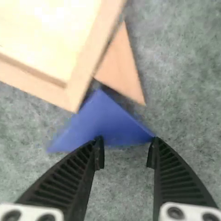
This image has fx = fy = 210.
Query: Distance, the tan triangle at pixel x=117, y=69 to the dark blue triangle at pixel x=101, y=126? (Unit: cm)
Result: around 3.4 cm
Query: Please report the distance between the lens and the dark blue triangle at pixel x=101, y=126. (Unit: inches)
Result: around 4.7 in
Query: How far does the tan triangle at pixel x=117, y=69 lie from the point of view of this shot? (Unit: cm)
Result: around 11.5 cm
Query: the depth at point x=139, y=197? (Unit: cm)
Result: around 13.4 cm
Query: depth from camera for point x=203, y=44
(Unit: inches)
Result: around 4.9 in
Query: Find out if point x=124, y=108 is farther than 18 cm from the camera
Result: nope
